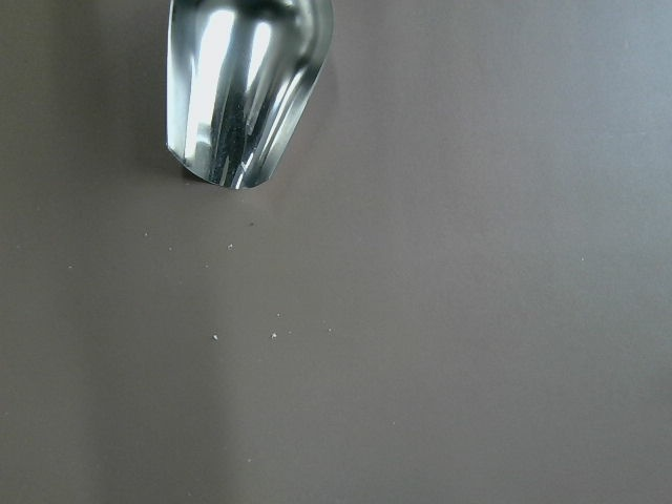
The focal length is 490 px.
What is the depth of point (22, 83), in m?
0.318
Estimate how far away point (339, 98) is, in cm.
33.0
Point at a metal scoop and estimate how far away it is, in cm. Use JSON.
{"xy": [246, 84], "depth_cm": 30.4}
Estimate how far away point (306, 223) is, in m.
0.330
